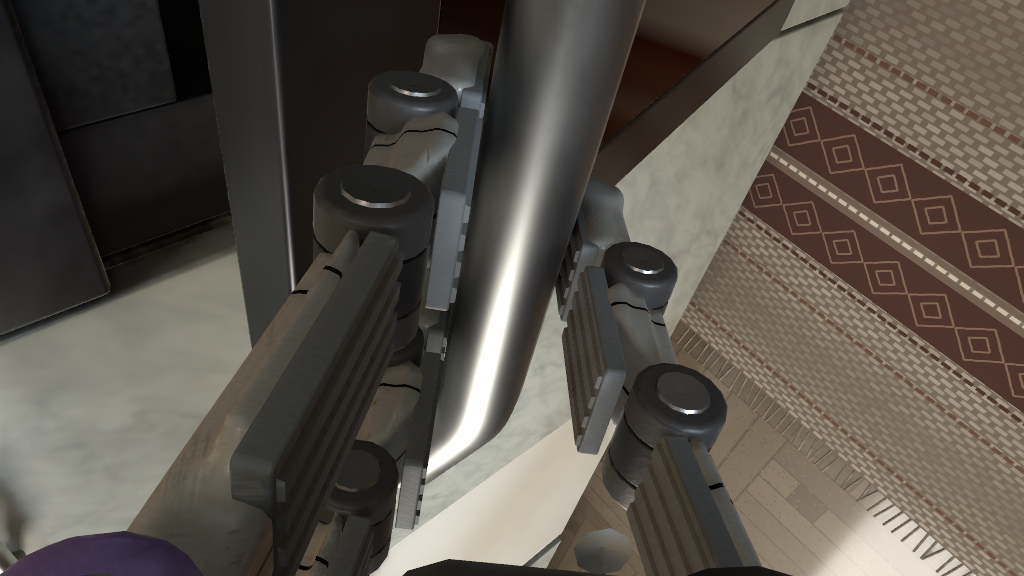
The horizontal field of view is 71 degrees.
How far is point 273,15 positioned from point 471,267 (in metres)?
0.061

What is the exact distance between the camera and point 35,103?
21.8 cm

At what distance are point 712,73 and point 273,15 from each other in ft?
1.163

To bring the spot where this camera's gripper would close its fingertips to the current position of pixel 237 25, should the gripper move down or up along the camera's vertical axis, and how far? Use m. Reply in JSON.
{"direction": "up", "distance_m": 0.041}

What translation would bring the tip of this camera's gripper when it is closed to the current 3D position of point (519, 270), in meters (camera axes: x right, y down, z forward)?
(0.001, 0.004, -0.009)

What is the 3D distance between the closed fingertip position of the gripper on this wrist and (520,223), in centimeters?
1.8

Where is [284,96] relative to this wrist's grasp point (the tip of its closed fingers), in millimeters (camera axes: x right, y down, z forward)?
(-45, -29, -14)

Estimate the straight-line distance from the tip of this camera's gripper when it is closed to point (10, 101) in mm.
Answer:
167

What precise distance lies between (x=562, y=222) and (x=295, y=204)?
0.205 feet

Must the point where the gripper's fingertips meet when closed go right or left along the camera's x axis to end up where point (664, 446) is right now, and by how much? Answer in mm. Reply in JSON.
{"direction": "right", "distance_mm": 22}

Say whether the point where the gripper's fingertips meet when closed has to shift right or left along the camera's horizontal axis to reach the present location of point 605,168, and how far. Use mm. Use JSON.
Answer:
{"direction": "right", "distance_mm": 45}

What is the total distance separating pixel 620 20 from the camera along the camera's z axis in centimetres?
10.8

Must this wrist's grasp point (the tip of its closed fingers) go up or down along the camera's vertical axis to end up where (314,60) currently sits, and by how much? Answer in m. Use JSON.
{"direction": "up", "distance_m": 0.037}

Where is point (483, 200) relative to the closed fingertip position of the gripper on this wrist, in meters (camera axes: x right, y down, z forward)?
(-0.006, -0.009, -0.016)

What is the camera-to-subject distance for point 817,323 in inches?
35.26

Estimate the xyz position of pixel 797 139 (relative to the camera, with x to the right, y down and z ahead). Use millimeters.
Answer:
(324, -169, 816)

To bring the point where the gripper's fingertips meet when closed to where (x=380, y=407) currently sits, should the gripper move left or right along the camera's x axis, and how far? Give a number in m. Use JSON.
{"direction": "left", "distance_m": 0.025}

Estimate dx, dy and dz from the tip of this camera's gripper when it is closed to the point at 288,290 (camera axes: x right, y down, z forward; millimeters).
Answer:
(-56, 9, 26)

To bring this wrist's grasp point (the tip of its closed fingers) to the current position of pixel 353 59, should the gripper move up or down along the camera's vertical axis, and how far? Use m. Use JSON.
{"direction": "up", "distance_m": 0.040}

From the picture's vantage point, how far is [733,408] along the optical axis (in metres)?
1.072
